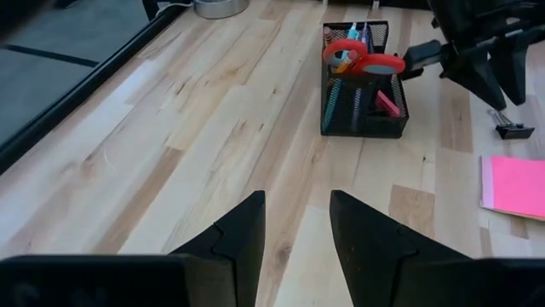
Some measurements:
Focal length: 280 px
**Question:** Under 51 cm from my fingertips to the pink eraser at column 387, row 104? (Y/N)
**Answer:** Y

